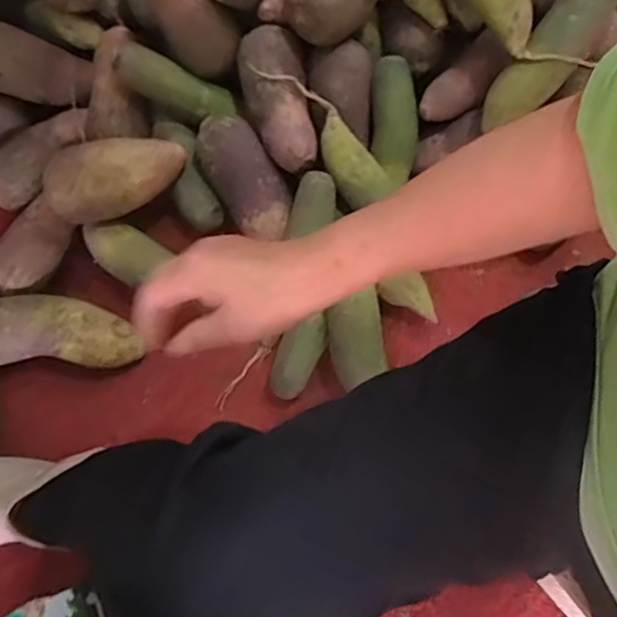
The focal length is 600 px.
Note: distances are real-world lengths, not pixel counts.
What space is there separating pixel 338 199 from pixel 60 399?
0.405 meters

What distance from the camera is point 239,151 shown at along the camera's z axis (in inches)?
27.29

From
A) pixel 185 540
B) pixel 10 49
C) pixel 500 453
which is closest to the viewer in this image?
pixel 185 540

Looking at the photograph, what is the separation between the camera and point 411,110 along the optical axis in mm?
709

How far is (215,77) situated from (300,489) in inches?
22.07

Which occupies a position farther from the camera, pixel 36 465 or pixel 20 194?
pixel 20 194

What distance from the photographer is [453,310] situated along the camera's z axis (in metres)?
0.722

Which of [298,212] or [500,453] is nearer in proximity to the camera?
[500,453]

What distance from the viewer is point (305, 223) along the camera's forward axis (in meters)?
0.695

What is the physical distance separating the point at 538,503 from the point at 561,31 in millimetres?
492

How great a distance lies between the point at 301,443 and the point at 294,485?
0.087ft

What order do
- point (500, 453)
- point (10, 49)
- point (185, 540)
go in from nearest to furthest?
1. point (185, 540)
2. point (500, 453)
3. point (10, 49)

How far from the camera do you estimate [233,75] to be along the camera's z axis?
0.737 metres

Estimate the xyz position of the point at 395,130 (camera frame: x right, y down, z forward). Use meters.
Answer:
(0.103, -0.208, 0.711)

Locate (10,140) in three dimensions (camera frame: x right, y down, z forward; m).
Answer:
(-0.353, -0.199, 0.734)

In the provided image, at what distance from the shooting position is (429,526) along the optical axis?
0.341 metres

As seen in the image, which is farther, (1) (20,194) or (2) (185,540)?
(1) (20,194)

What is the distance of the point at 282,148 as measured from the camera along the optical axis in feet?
2.254

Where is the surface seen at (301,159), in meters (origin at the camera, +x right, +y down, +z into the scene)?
(-0.007, -0.169, 0.692)

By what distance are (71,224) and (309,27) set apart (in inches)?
13.82

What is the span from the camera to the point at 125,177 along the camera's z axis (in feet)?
2.232

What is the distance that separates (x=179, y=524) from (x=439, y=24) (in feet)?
2.054

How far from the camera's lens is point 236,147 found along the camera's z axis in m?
0.693
